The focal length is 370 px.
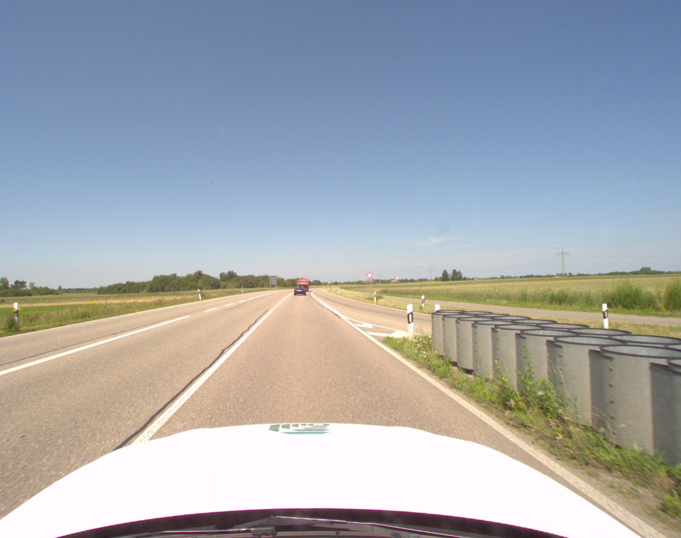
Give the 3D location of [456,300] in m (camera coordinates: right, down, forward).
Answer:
(9.17, 2.54, 31.66)

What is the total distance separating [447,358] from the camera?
6546 mm

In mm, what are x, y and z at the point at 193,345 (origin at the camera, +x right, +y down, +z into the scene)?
(-3755, 1916, 8943)

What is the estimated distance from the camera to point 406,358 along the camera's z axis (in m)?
7.75

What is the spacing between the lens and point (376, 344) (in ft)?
31.1

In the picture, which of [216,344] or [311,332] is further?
[311,332]

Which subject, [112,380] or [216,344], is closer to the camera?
[112,380]

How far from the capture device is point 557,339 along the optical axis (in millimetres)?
4369

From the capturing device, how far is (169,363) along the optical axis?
6.84 metres

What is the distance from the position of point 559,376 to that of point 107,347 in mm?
9445

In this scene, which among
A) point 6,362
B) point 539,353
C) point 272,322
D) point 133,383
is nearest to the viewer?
point 539,353

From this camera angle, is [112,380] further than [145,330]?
No

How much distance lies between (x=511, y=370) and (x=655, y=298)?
718 inches

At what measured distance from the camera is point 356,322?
48.4 ft

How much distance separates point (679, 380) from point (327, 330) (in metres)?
9.90

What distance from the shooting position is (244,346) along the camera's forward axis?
28.8ft

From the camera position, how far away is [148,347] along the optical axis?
28.2ft

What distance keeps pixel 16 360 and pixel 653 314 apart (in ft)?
75.1

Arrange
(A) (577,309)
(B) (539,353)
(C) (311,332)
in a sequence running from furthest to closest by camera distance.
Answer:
(A) (577,309)
(C) (311,332)
(B) (539,353)

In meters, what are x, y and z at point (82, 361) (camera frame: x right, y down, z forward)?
(-5.32, 1.87, 6.94)

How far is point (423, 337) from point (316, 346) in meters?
2.48

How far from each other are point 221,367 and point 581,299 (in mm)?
21823

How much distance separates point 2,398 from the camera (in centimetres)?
458
